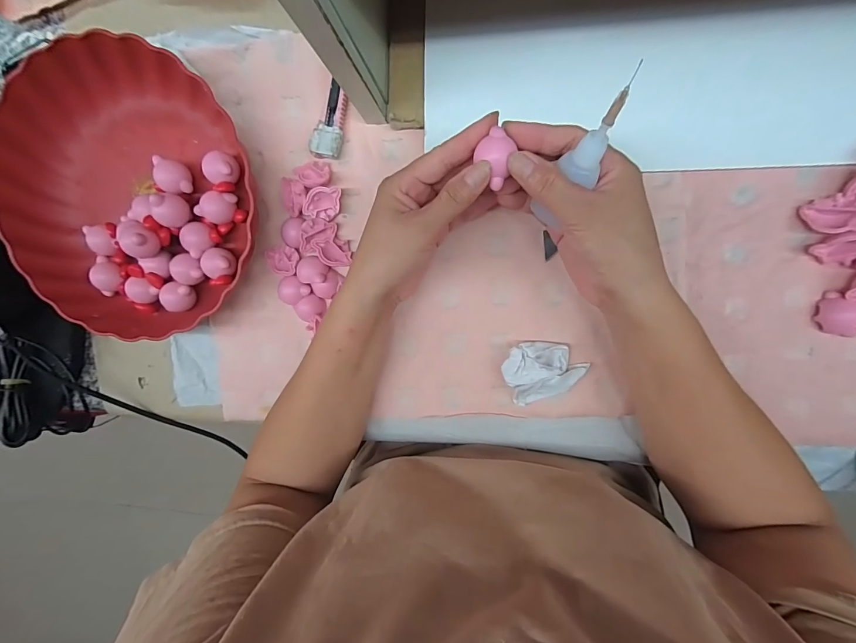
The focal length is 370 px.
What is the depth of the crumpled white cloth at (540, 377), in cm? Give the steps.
Endpoints: (500, 367), (589, 367)
Actual span ≈ 7.6 cm
Span in the image = 589 − 500 = 89 px
Distance from the camera = focal length × actual span / span in the image = 370 × 7.6 / 89 = 31.6 cm
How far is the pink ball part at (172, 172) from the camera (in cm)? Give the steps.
Endpoints: (152, 175), (192, 175)
Actual span ≈ 3.6 cm
Span in the image = 192 − 152 = 40 px
Distance from the camera = focal length × actual span / span in the image = 370 × 3.6 / 40 = 33.3 cm
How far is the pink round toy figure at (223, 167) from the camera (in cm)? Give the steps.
Endpoints: (201, 167), (240, 167)
Actual span ≈ 3.5 cm
Span in the image = 240 − 201 = 39 px
Distance from the camera = focal length × actual span / span in the image = 370 × 3.5 / 39 = 33.2 cm
